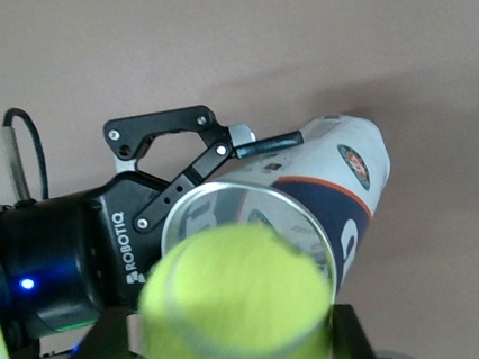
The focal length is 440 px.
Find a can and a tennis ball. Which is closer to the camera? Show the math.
Can: at (316, 190), depth ≈ 18.2 cm
Tennis ball: at (234, 308), depth ≈ 13.7 cm
Comparison: 13.7 < 18.2
Closer: tennis ball
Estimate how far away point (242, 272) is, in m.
0.142
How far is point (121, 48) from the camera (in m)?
0.422
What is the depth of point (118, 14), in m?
0.413
